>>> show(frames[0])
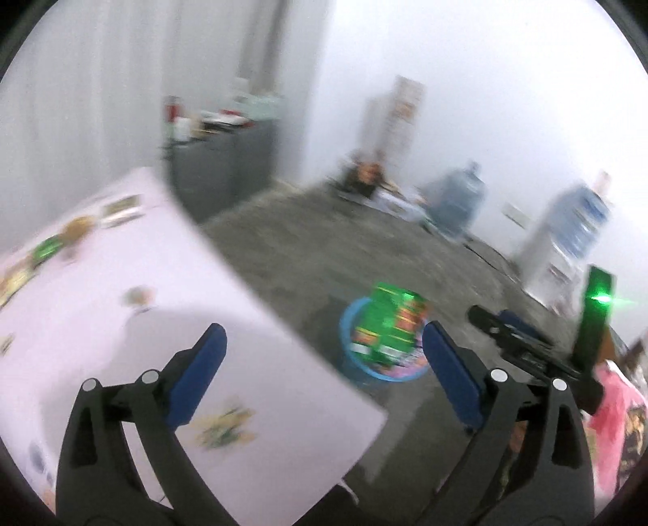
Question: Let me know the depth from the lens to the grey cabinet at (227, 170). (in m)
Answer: 1.065

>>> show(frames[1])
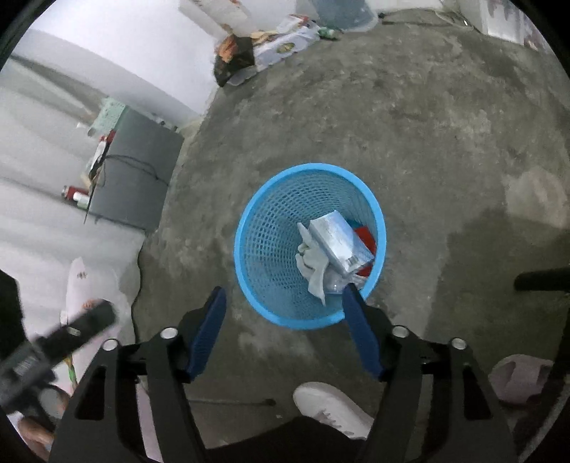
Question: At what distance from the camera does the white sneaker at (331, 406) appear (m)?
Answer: 0.370

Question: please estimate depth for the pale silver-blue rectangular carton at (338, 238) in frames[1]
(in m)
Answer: 0.408

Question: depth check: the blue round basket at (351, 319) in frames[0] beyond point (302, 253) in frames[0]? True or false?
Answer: False

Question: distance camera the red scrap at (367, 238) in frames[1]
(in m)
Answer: 0.425

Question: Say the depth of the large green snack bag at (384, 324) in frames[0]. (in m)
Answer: 0.588

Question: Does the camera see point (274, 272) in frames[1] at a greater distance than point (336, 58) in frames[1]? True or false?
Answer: False

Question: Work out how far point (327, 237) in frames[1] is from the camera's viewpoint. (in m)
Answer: 0.414

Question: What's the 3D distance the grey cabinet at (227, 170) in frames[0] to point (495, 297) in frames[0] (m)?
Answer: 1.480

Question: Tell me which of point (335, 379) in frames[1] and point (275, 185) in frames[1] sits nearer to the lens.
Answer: point (275, 185) in frames[1]

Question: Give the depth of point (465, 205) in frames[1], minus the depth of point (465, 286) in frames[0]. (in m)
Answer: -0.742

